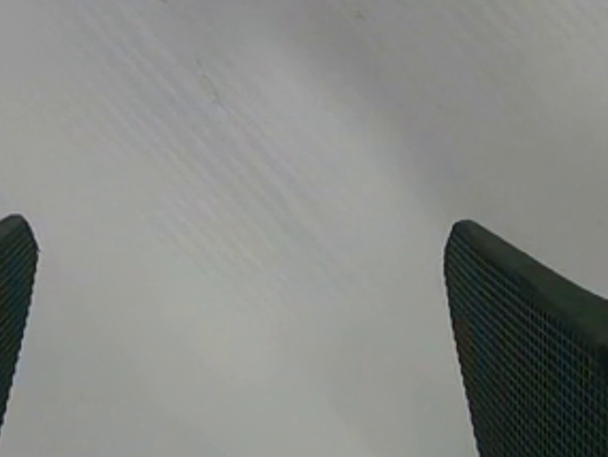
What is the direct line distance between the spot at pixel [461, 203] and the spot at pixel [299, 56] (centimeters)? 7.0 centimeters
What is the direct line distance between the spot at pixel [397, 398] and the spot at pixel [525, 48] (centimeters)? 13.8 centimeters
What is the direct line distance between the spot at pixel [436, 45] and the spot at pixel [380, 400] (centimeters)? 13.6 centimeters
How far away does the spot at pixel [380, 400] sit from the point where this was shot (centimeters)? 31.5 centimeters
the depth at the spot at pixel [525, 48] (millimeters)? 241 millimeters
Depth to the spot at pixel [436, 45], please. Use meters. 0.243 meters
